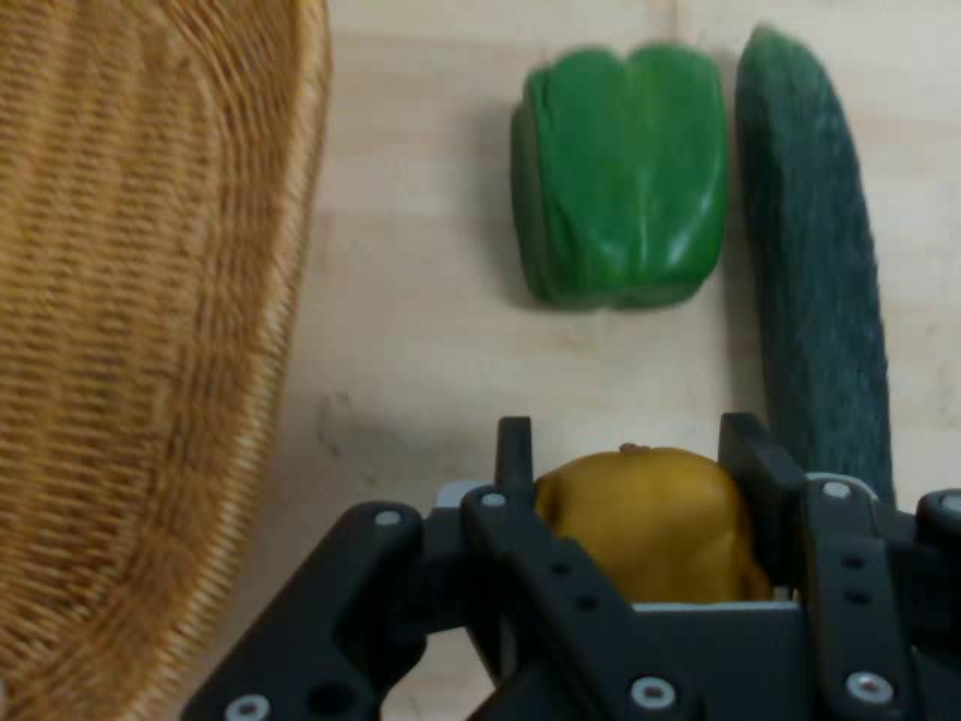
For the green pepper and the wicker basket, which is farther from the camera?
Answer: wicker basket
Could a parallel gripper set to 3 cm close around the green pepper?
Answer: nope
What's the as-the-crow-flies distance from the long dark cucumber at (x=805, y=211) to the green pepper at (x=619, y=141), in cm? Digits only.
Answer: 7.6
depth from camera for the long dark cucumber
Report lengths in cm. Digits only.
Answer: 31.4
